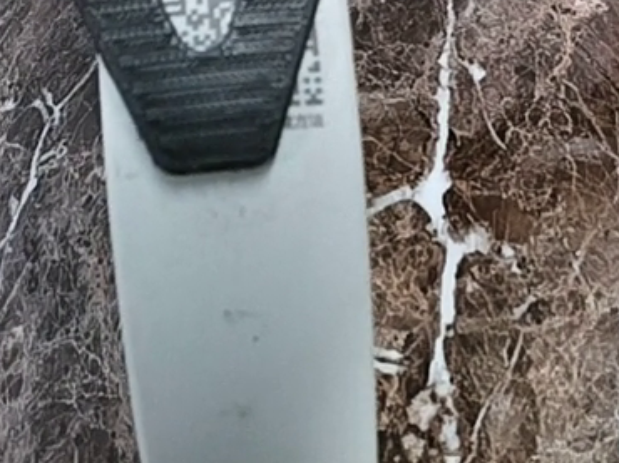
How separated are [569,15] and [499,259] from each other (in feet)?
0.381

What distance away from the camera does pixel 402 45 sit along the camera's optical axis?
247mm

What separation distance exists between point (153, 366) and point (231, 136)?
0.118ft

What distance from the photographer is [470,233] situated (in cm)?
21.5

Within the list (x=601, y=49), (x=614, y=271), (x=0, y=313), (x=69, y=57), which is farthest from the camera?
(x=69, y=57)

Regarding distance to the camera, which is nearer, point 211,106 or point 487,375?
point 211,106

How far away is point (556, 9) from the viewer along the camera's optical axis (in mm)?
229

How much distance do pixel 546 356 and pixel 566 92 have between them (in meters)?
0.107

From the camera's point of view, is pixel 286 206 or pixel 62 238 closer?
pixel 286 206

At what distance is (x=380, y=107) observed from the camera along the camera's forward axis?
242mm

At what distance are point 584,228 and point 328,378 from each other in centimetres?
15.9

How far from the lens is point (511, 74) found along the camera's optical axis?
0.747ft

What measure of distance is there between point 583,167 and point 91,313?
0.226m

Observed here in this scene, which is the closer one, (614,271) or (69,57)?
(614,271)

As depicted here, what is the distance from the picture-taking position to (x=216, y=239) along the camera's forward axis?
0.257ft

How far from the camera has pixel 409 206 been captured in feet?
0.740

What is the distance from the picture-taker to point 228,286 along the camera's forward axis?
7.9cm

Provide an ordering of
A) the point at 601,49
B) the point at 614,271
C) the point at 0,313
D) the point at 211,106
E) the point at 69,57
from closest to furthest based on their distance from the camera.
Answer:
the point at 211,106
the point at 614,271
the point at 601,49
the point at 0,313
the point at 69,57

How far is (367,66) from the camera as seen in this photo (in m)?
0.250

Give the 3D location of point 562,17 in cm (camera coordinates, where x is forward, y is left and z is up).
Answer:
(22.7, -11.4, 9.4)

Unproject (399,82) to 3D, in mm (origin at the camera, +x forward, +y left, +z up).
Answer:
(242, -39, 64)

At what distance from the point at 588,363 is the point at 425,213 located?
0.085 meters

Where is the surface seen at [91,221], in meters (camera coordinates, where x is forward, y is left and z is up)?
(0.274, 0.109, 0.005)
